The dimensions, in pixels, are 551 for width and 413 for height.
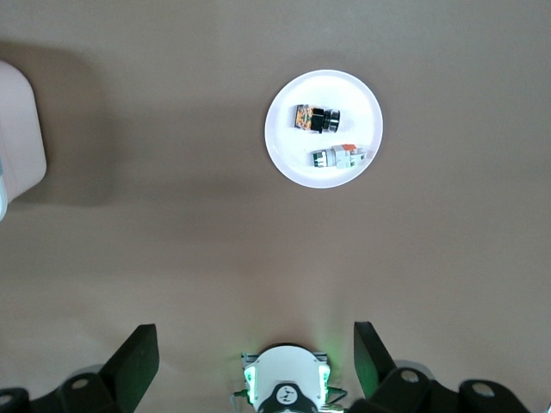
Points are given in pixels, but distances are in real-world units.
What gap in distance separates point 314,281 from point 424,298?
22.7 centimetres

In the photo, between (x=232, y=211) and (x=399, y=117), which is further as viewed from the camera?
(x=232, y=211)

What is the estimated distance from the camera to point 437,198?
58.0 cm

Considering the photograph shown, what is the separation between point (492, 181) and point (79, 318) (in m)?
0.84

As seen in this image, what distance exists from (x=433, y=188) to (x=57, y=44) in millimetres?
635

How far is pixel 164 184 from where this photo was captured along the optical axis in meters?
0.57

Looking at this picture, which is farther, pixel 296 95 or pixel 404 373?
pixel 296 95

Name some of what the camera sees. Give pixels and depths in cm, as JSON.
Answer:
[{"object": "switch", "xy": [314, 118], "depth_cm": 49.5}]

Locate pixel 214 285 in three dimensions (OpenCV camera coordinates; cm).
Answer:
(-12.3, 15.2, 65.6)

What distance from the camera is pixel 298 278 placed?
25.50 inches

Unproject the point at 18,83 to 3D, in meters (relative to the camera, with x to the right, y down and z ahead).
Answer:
(-0.371, -0.178, 0.473)

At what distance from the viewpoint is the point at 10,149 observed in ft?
1.47

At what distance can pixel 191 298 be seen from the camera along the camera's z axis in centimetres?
66.9

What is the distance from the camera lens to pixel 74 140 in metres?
0.54

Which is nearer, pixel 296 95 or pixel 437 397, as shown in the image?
pixel 437 397

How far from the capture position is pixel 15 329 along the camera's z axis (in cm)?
70.4

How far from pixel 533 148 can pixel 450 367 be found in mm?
499

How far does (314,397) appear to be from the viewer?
64.9cm
